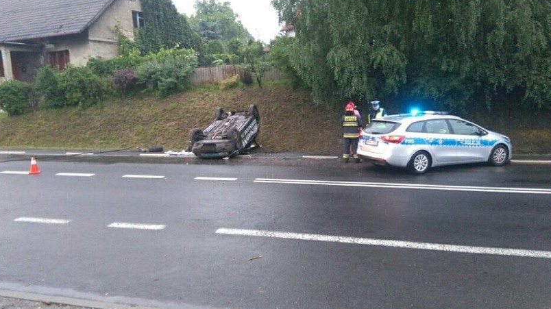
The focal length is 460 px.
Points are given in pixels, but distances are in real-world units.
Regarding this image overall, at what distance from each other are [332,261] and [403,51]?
11.3 m

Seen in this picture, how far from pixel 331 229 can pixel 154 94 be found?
19273 mm

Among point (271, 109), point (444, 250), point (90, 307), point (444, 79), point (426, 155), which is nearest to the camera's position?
point (90, 307)

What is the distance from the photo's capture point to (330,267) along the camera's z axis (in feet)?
18.7

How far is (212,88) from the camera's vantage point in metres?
23.9

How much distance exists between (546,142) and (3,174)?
17.1 metres

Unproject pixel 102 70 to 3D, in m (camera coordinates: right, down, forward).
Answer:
(-10.13, -4.89, 26.89)

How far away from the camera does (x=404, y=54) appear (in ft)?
51.2

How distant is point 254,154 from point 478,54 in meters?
8.18

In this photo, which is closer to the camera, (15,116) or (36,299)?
(36,299)

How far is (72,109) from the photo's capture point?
25.1 m

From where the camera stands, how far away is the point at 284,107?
20235 millimetres

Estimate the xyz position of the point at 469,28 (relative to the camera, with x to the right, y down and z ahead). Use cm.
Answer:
(585, -381, 1399)

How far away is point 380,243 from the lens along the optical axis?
6530 millimetres

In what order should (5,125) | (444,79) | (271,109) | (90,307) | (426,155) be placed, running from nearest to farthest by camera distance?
(90,307) < (426,155) < (444,79) < (271,109) < (5,125)

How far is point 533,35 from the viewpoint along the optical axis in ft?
46.8

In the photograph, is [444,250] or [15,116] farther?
[15,116]

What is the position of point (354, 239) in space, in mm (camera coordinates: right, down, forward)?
(1151, 1236, 6726)

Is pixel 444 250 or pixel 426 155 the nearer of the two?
pixel 444 250

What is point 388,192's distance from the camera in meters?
9.67

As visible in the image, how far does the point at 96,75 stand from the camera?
84.0 ft

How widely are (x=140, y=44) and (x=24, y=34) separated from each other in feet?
24.1

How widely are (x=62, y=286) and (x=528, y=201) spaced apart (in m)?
7.91
